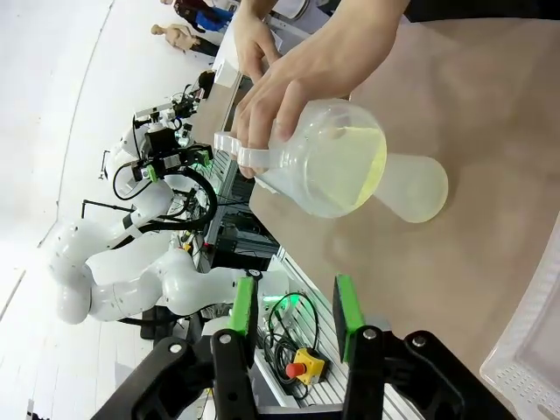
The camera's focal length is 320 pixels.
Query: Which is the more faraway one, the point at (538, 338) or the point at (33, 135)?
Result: The point at (33, 135)
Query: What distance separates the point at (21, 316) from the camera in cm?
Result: Roughly 218.7 centimetres
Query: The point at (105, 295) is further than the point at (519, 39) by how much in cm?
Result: Roughly 44.4 centimetres
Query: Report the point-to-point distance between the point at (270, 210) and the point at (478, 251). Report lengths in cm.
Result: Roughly 63.6 centimetres
